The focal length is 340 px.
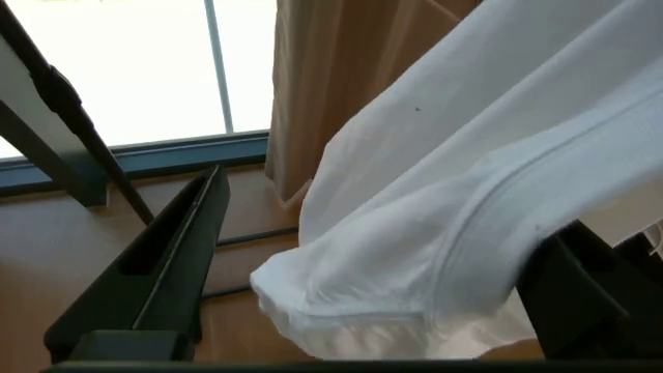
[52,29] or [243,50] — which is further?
[243,50]

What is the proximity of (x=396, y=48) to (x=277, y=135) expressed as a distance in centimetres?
37.6

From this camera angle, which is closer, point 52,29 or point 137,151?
point 52,29

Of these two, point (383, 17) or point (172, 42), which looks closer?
point (383, 17)

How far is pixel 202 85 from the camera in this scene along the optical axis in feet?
3.29

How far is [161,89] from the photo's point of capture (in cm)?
97.4

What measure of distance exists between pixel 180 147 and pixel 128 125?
181 millimetres

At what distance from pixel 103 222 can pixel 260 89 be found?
26.56 inches

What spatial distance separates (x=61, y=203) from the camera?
110.0 cm

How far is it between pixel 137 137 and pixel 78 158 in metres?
0.18

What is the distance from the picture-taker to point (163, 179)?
3.928 ft

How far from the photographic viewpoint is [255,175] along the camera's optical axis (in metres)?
1.27

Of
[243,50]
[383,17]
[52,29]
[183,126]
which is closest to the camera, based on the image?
[383,17]

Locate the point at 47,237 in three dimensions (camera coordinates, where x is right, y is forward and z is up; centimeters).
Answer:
(-88.1, 104.4, -15.4)

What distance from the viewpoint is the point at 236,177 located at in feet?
4.12

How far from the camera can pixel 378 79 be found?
29.25 inches

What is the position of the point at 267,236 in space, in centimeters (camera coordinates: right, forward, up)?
(-21.0, 116.4, -16.6)

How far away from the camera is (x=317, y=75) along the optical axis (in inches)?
28.92

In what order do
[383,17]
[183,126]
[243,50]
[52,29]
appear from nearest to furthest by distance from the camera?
[383,17] < [52,29] < [243,50] < [183,126]

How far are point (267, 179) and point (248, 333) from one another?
0.53 meters

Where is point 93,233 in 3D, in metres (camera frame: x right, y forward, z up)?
(-0.756, 1.075, -0.145)

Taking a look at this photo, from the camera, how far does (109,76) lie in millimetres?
889

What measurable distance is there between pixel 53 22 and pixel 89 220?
61.5 cm
